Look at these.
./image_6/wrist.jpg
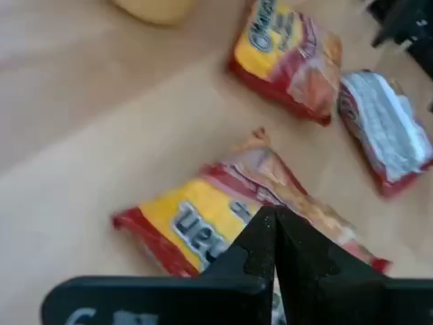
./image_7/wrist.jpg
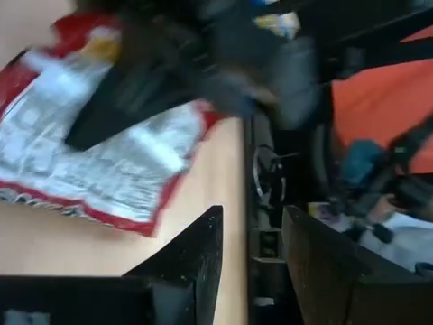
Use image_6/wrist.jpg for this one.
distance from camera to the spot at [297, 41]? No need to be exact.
25 centimeters
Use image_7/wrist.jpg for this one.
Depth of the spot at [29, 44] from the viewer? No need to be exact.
20 centimeters
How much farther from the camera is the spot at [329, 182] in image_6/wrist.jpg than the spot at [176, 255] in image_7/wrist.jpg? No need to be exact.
18 centimeters
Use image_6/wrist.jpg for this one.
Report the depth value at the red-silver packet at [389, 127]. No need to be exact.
30 centimeters
